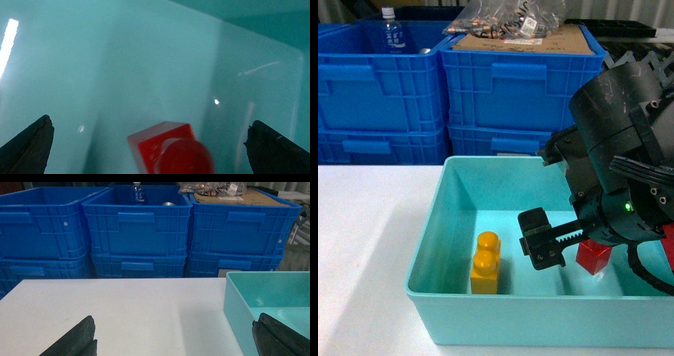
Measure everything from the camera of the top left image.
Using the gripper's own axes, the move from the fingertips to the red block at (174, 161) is 1.0 cm to the right, 0.4 cm down and 1.3 cm back.
